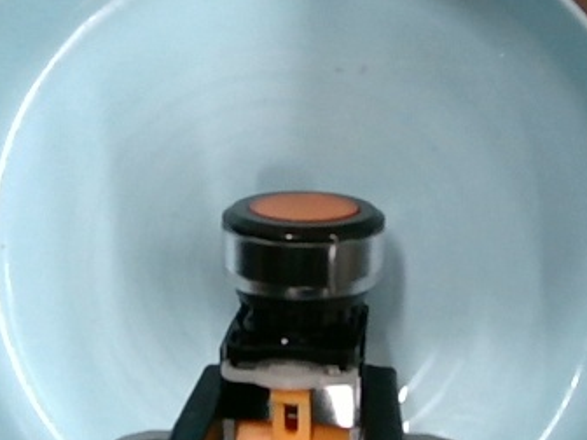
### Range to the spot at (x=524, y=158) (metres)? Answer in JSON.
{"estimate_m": 0.153}

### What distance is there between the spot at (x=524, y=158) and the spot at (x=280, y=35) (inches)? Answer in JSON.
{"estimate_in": 2.5}

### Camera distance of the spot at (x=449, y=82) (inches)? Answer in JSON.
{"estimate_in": 6.0}

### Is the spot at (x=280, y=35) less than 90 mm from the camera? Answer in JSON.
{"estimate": false}

